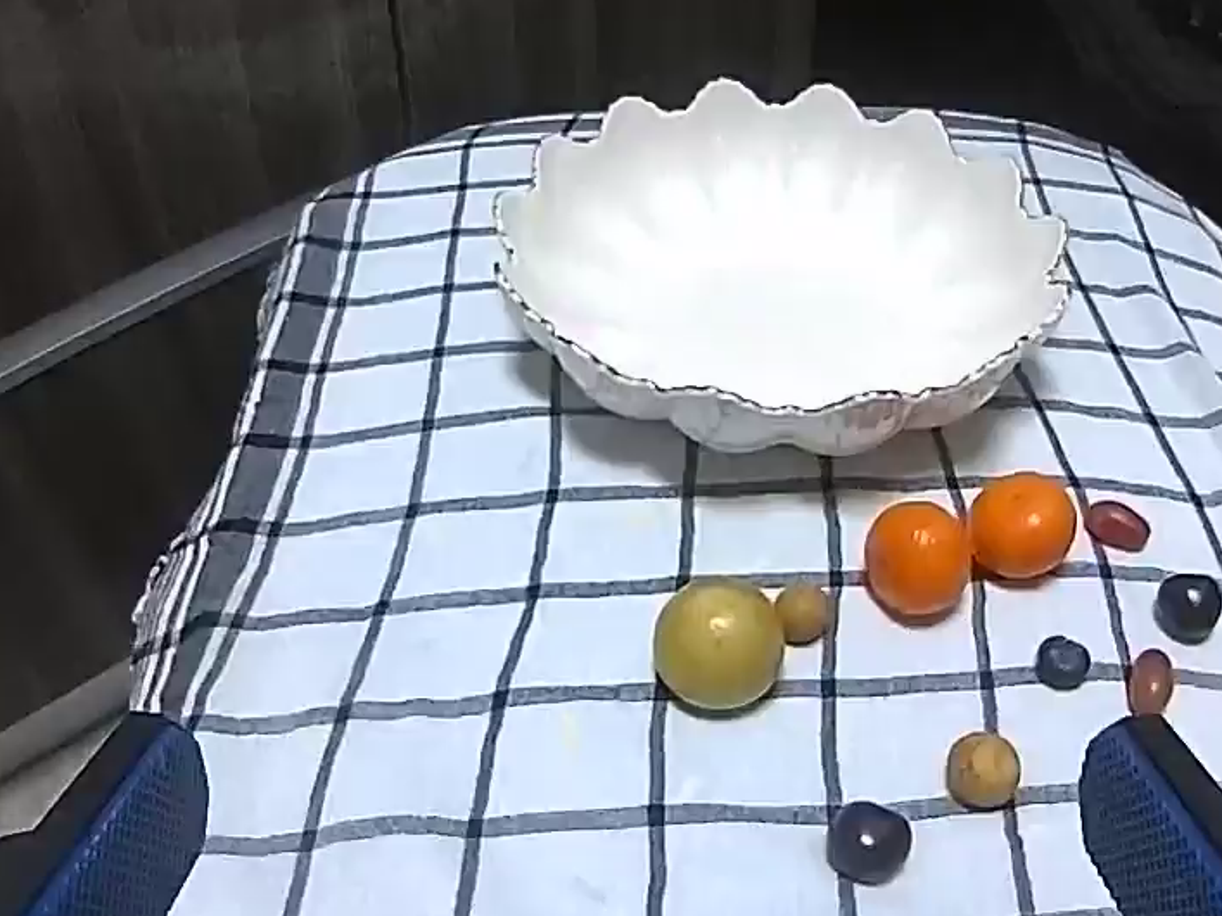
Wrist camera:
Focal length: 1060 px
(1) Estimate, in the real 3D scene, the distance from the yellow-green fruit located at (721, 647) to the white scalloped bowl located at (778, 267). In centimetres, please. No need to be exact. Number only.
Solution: 28
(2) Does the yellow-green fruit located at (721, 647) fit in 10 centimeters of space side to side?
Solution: Yes
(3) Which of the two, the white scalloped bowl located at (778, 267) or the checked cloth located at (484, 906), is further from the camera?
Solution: white scalloped bowl
